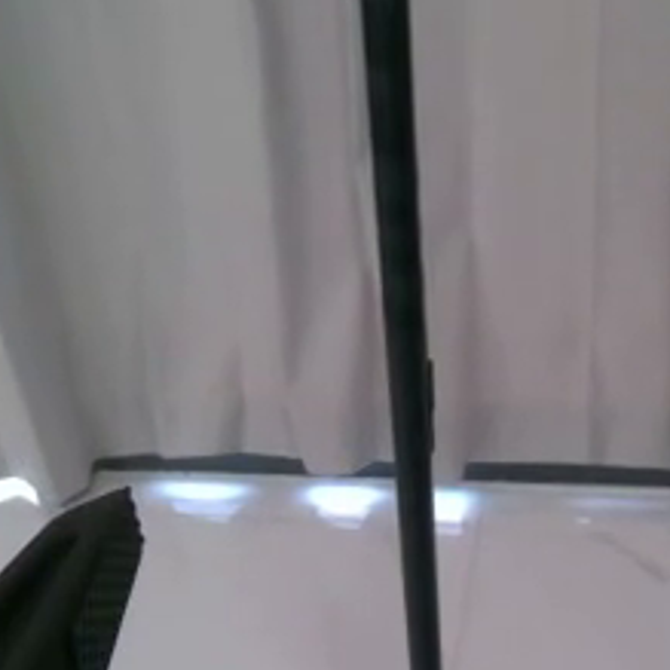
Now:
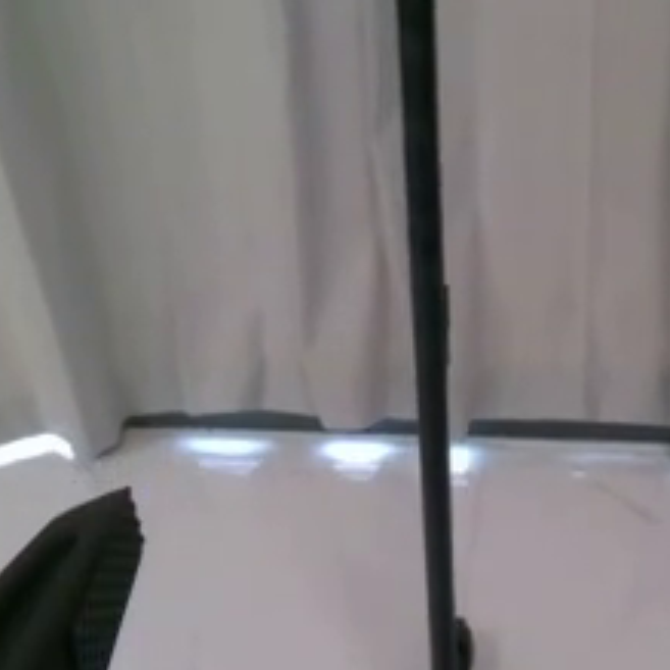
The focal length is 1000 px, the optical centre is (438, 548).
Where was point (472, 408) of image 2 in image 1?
[468, 449]
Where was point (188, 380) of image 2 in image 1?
[161, 420]
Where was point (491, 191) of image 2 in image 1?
[487, 216]
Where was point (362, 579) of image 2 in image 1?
[347, 647]
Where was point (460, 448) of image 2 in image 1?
[452, 489]
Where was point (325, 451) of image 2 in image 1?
[310, 496]
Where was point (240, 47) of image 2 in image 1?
[210, 63]
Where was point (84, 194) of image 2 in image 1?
[44, 222]
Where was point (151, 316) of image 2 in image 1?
[121, 351]
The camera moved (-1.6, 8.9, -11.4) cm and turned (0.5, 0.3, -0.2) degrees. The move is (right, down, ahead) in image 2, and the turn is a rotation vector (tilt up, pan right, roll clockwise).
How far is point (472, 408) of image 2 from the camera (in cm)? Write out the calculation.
Same point in image 1: (468, 449)
Lens distortion: small
With the camera's turn undone = (468, 449) rotated by (-0.5, -0.3, 0.2) degrees = (463, 458)
Shift in y = 458 - 408 = 50 px
Pixels from centre = 458 - 548 = -90 px
Depth = (focal length * move down - pixels from centre * move ahead) / shift = (1000 * 8.9 - (-90) * (-11.4)) / 50 = (8900 - 1026) / 50 = 7874 / 50 = 157.5 cm
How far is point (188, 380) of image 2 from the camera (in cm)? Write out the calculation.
Same point in image 1: (161, 420)
Lens distortion: small
With the camera's turn undone = (161, 420) rotated by (-0.5, -0.3, 0.2) degrees = (156, 428)
Shift in y = 428 - 380 = 48 px
Pixels from centre = 428 - 548 = -120 px
Depth = (focal length * move down - pixels from centre * move ahead) / shift = (1000 * 8.9 - (-120) * (-11.4)) / 48 = (8900 - 1368) / 48 = 7532 / 48 = 156.9 cm
